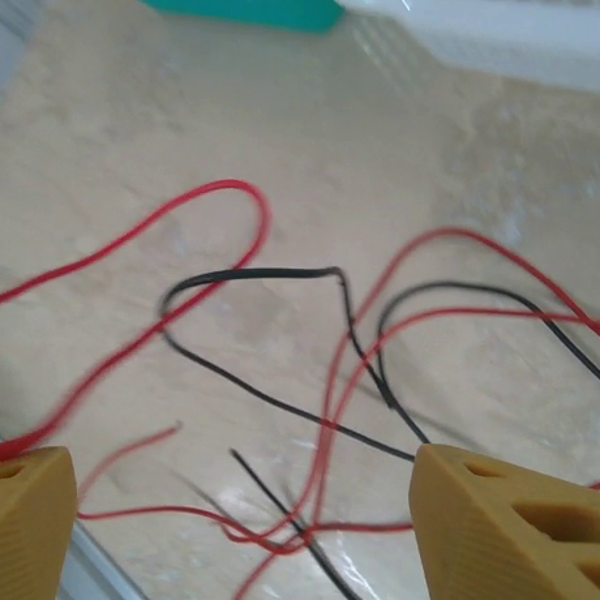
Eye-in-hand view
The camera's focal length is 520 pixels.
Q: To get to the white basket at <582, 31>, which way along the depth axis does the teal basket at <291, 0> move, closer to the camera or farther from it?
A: Closer.
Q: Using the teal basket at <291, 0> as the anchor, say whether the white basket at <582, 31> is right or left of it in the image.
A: Right.
